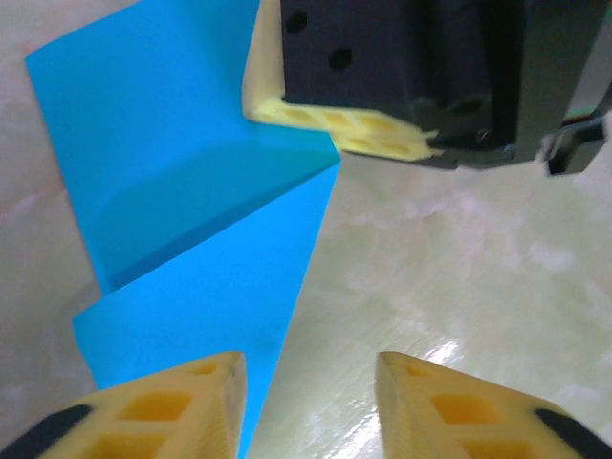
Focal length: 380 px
Q1. Give the depth of the spot at pixel column 228, row 251 relative to the camera.
A: 12 centimetres
B: 22 centimetres
A1. A

Q2. Work out how far the spot at pixel column 375, row 298 is from the camera's viewpoint.
A: 16 centimetres
B: 75 centimetres
C: 35 centimetres
A2. A

Q3. Could you estimate how far the spot at pixel column 523, row 75 is from the camera?
A: 27 centimetres
B: 13 centimetres
C: 6 centimetres
D: 3 centimetres
A3. C

Q4. Compute the depth of the spot at pixel column 374, row 424 in camera coordinates.
A: 15 centimetres
B: 8 centimetres
A4. A

Q5. Give me the depth of the spot at pixel column 138, row 267.
A: 5 centimetres
B: 13 centimetres
C: 8 centimetres
A5. B

Q6. Quick one: depth of the spot at pixel column 557, row 184?
A: 37 centimetres
B: 19 centimetres
A6. B

